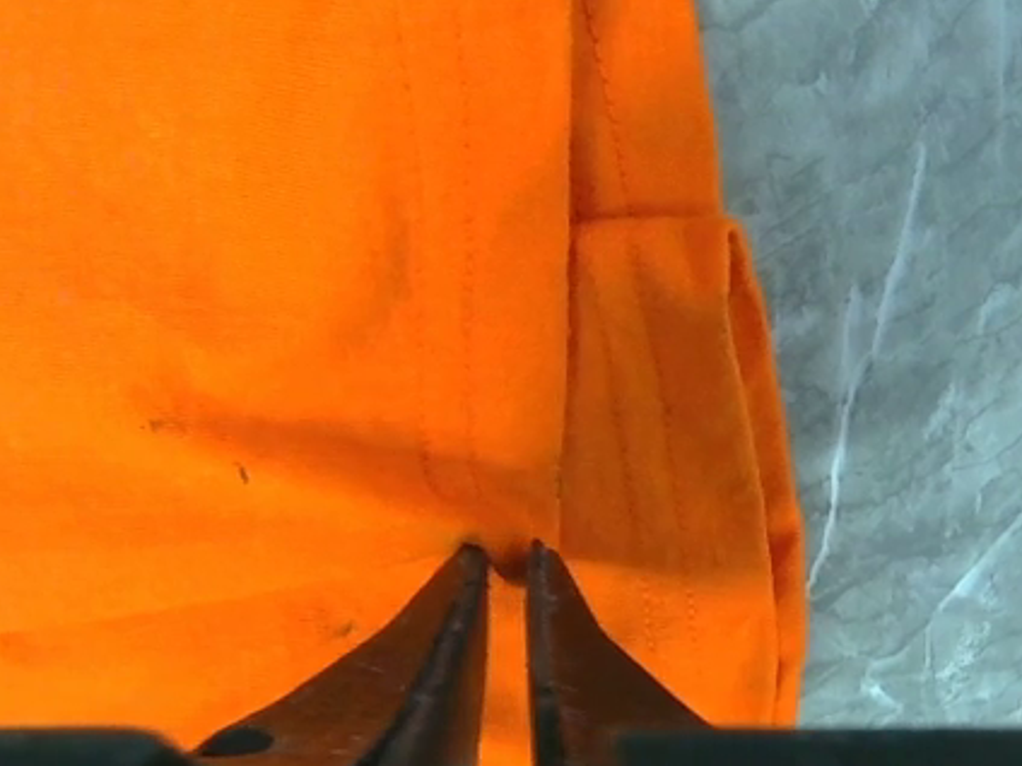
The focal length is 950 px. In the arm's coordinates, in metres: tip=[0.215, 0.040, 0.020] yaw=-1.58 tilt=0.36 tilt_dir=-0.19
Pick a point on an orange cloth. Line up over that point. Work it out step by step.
Orange cloth: pixel (239, 244)
Going straight down, the gripper lands at: (504, 549)
Offset right in the picture ≈ -0.034 m
Offset up in the picture ≈ 0.052 m
Picture right, in the arm's axes = (cos(yaw), sin(yaw)) = (cos(-1.58), sin(-1.58)) = (-0.009, -1.000)
Picture up, in the arm's axes = (-sin(yaw), cos(yaw)) = (1.000, -0.009)
Move = offset right × picture right + offset up × picture up = -0.034 × (-0.009, -1.000) + 0.052 × (1.000, -0.009) = (0.052, 0.034) m
Target = tip + move = (0.215, 0.040) + (0.052, 0.034) = (0.267, 0.074) m
Distance to move = √(0.052² + 0.034²) = 0.062 m
Already lined up (within 0.02 m)? 0.062 ≥ 0.02, so no
